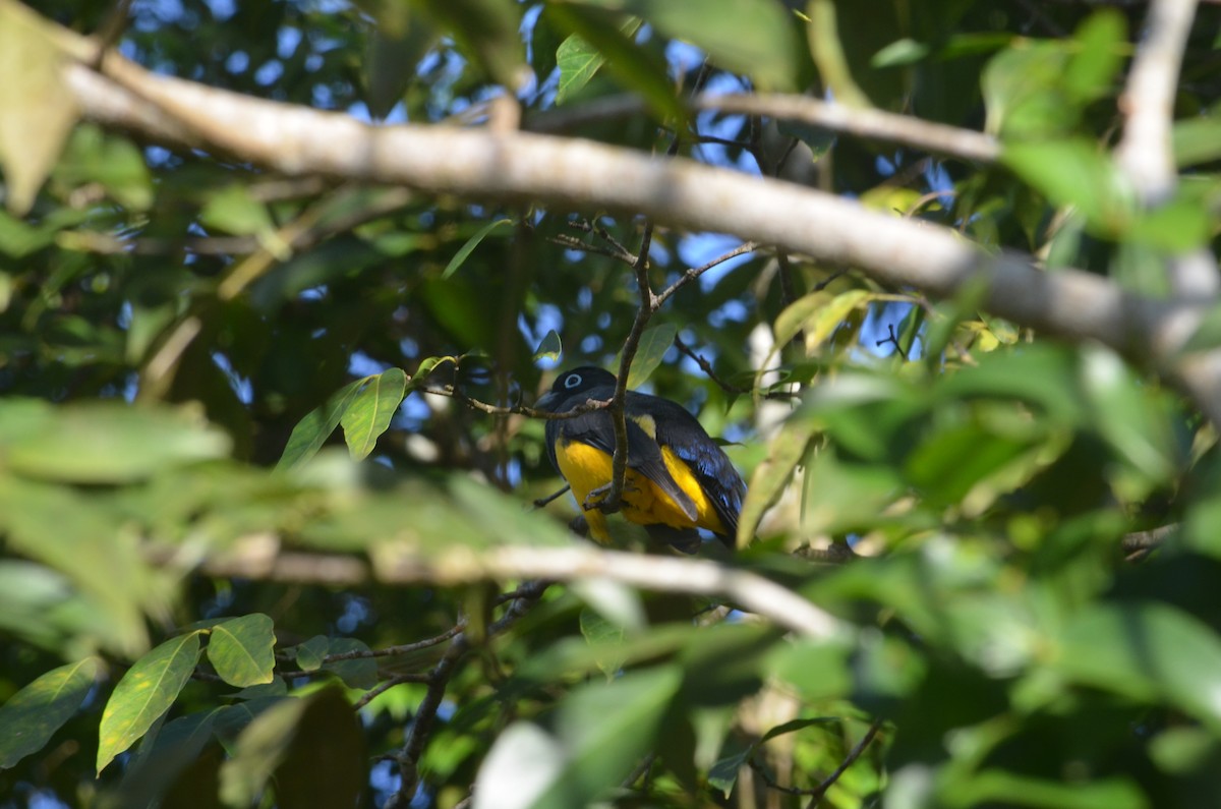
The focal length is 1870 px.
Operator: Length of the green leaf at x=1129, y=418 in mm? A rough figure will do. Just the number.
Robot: 76
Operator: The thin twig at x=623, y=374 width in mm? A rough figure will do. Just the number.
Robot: 8
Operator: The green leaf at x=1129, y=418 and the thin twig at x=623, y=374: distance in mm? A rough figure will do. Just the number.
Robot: 555
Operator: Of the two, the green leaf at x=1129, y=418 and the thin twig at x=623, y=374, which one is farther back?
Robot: thin twig
